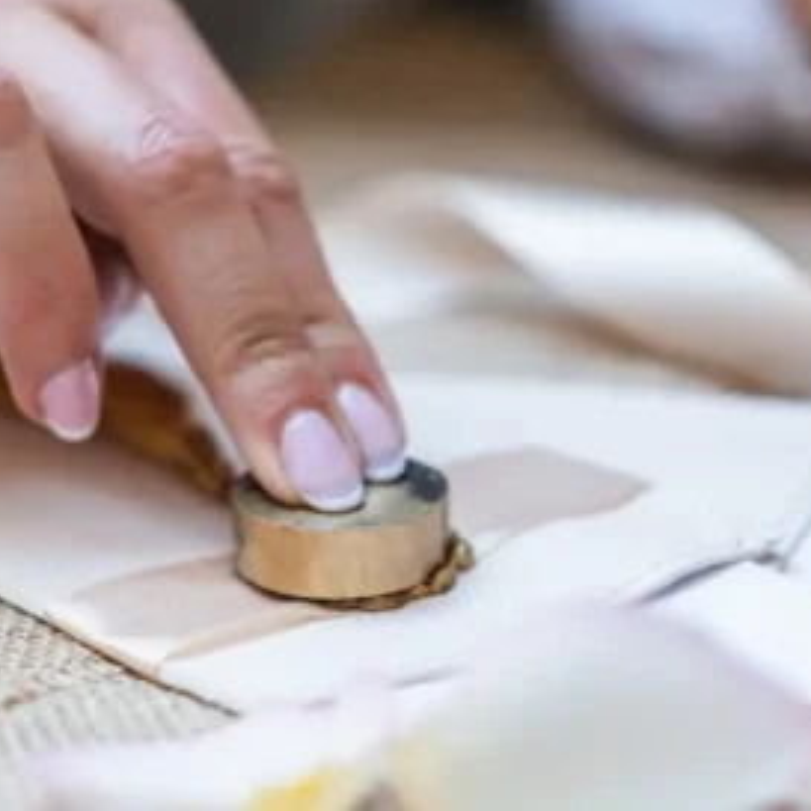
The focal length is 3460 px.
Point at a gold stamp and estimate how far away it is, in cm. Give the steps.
Location: (349, 542)
Opposite edges: (239, 551), (453, 536)
Size in the image = sqrt((453 - 239)^2 + (551 - 536)^2) = 215 px
Physical size: about 2.6 cm
Distance from the camera = focal length * physical size / size in the image = 3460 * 2.6 / 215 = 41.8 cm
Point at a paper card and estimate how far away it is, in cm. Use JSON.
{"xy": [173, 545], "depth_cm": 43.7}
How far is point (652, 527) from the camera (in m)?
0.44
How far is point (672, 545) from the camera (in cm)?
43.4
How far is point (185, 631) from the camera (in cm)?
41.1
